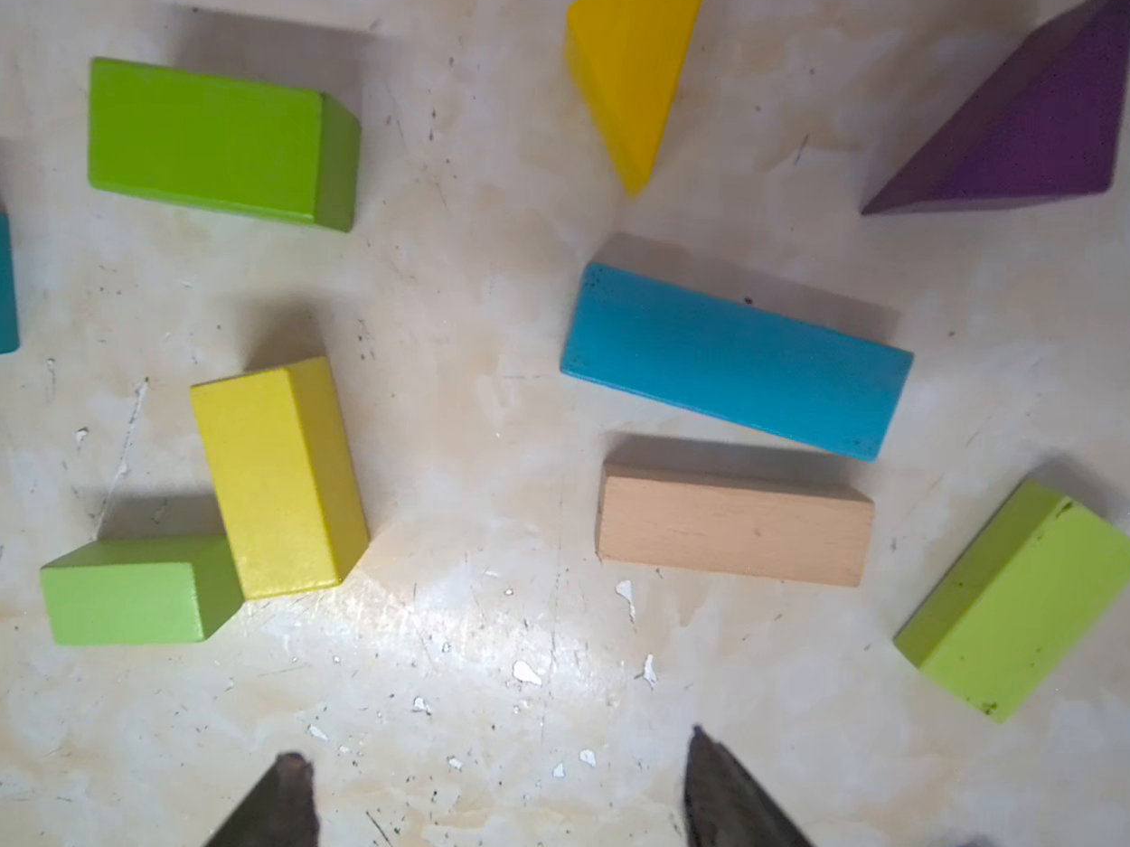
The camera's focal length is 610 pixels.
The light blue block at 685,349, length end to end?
0.09 meters.
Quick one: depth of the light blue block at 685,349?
0.17 meters.
